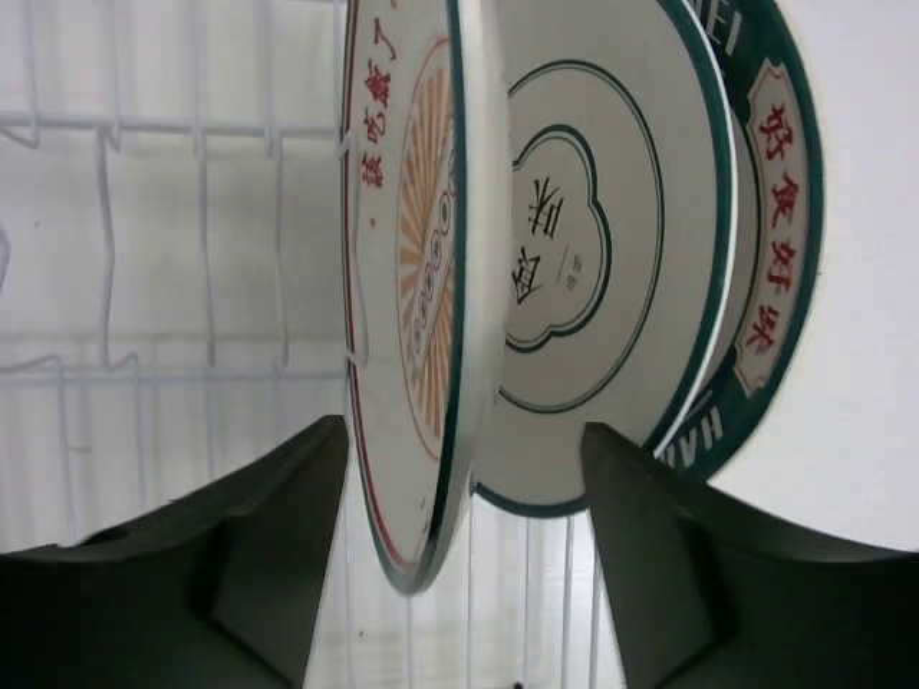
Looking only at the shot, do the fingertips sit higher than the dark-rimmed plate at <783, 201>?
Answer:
no
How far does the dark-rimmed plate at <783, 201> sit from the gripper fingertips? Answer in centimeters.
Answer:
9.8
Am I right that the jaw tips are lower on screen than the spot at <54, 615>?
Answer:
no
